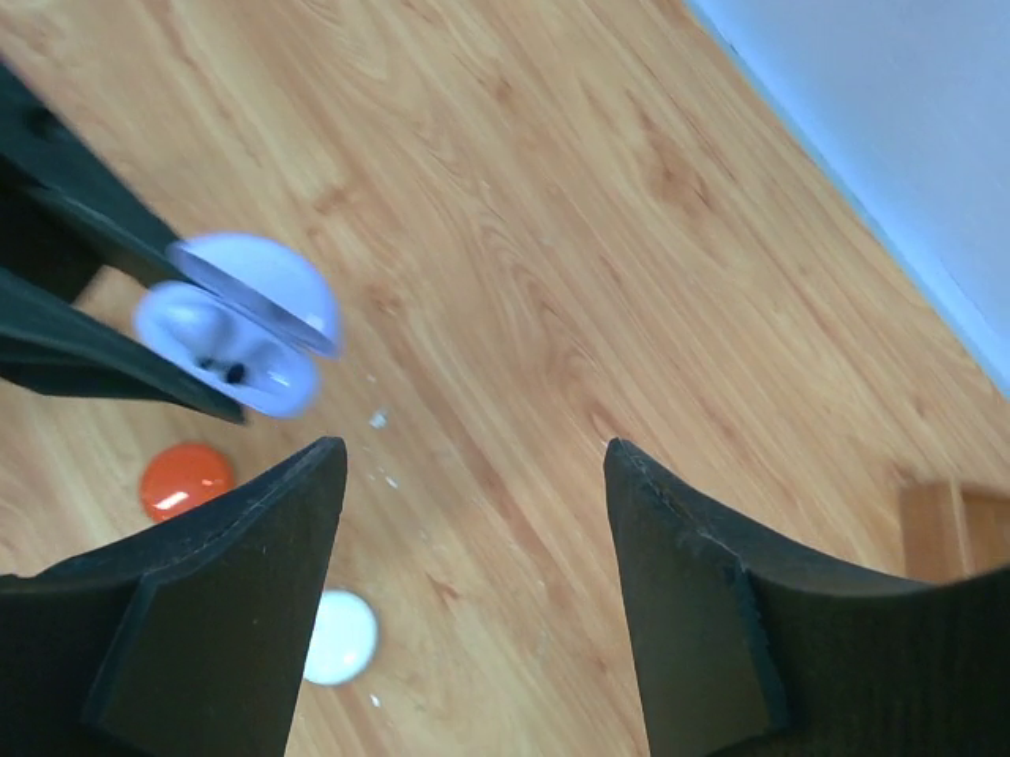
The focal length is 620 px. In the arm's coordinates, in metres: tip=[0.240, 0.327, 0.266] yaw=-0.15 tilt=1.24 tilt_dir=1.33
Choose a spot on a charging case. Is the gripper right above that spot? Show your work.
Charging case: at (261, 311)
Going straight down, the gripper lands at: (390, 546)
Offset right in the picture ≈ -0.055 m
Offset up in the picture ≈ 0.038 m
Picture right, in the arm's axes = (cos(yaw), sin(yaw)) = (cos(-0.15), sin(-0.15)) = (0.989, -0.149)
Picture up, in the arm's axes = (-sin(yaw), cos(yaw)) = (0.149, 0.989)
Move = offset right × picture right + offset up × picture up = -0.055 × (0.989, -0.149) + 0.038 × (0.149, 0.989) = (-0.049, 0.046) m
Goal = tip + move = (0.240, 0.327) + (-0.049, 0.046) = (0.191, 0.373) m
Distance to move = √((-0.049)² + 0.046²) = 0.067 m
Lined up (within 0.02 m)? 0.067 ≥ 0.02, so no
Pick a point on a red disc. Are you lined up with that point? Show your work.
Red disc: at (191, 473)
Going straight down, the gripper lands at: (390, 546)
Offset right in the picture ≈ -0.117 m
Offset up in the picture ≈ 0.036 m
Picture right, in the arm's axes = (cos(yaw), sin(yaw)) = (cos(-0.15), sin(-0.15)) = (0.989, -0.149)
Picture up, in the arm's axes = (-sin(yaw), cos(yaw)) = (0.149, 0.989)
Move = offset right × picture right + offset up × picture up = -0.117 × (0.989, -0.149) + 0.036 × (0.149, 0.989) = (-0.110, 0.053) m
Goal = tip + move = (0.240, 0.327) + (-0.110, 0.053) = (0.130, 0.380) m
Distance to move = √((-0.110)² + 0.053²) = 0.122 m
Lined up (within 0.02 m)? 0.122 ≥ 0.02, so no
